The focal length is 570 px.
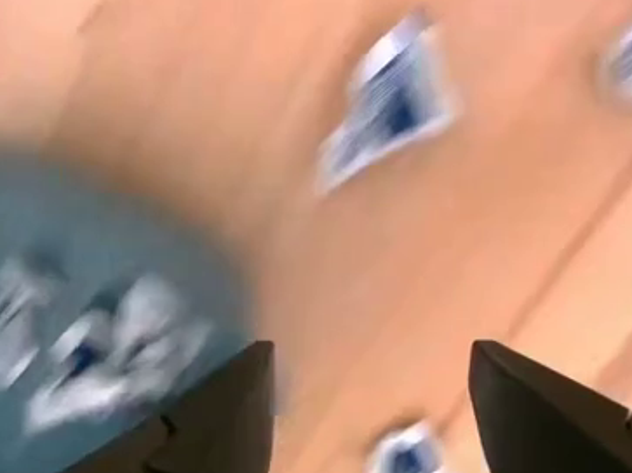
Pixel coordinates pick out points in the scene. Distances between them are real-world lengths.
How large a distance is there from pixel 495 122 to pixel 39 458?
0.23 meters

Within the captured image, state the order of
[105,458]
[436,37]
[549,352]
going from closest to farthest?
[105,458] → [436,37] → [549,352]

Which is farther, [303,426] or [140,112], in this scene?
[303,426]

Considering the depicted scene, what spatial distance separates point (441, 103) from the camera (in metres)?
0.19

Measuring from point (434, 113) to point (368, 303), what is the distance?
76 mm

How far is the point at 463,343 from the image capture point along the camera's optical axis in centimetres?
22.6

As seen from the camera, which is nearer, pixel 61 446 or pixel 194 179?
pixel 194 179

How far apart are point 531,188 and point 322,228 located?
0.254ft

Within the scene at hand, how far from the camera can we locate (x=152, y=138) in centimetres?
19.8

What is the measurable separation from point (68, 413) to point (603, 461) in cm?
21.7

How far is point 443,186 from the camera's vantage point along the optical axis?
204 millimetres

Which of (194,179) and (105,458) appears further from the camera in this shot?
(194,179)

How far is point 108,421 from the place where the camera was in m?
0.23

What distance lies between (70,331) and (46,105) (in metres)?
0.08

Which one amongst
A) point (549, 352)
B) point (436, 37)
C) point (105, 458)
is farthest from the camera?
point (549, 352)

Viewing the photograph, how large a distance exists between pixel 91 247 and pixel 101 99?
0.05 m

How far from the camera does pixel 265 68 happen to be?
191 mm

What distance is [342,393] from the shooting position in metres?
0.23

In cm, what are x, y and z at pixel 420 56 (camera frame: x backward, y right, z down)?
(-18.5, 3.4, -5.8)

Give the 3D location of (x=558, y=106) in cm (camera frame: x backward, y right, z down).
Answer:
(-19.6, 8.4, -4.5)

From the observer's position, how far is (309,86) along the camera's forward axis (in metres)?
0.19

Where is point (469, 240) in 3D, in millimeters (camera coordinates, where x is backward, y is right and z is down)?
(-212, 57, 2)

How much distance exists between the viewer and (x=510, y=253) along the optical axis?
0.700ft
